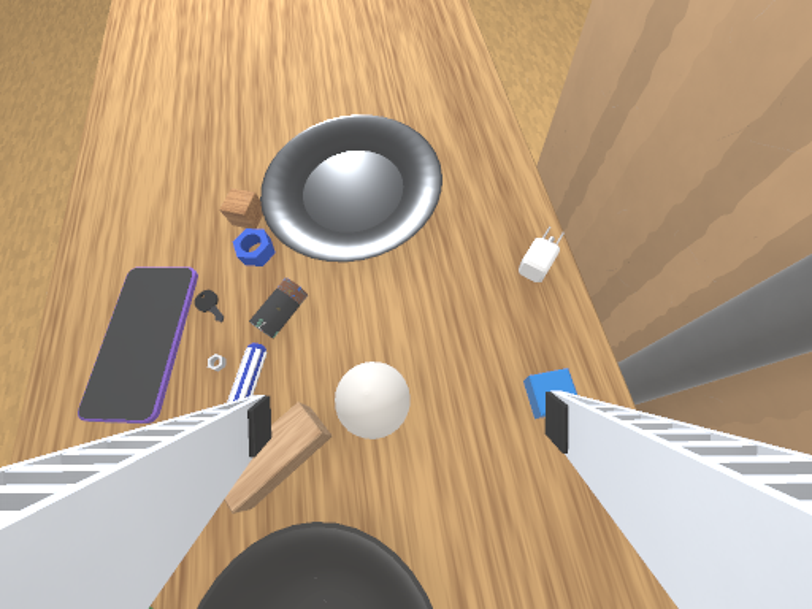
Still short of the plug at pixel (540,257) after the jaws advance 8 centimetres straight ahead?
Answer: yes
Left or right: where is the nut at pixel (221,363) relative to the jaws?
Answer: left
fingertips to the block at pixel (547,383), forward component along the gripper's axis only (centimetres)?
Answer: about 15.3 centimetres
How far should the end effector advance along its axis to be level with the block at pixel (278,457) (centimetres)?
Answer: about 13.4 centimetres
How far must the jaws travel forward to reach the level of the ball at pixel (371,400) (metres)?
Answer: about 0.125 metres
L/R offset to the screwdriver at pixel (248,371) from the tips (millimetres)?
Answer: left 132 millimetres
